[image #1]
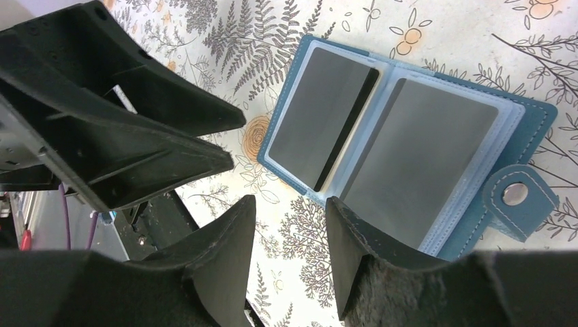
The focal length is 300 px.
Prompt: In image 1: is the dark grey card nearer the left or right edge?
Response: right

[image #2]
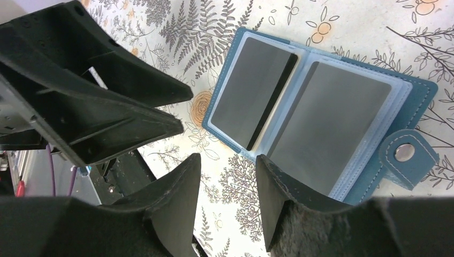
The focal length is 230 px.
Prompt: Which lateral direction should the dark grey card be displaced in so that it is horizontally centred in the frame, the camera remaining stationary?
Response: left

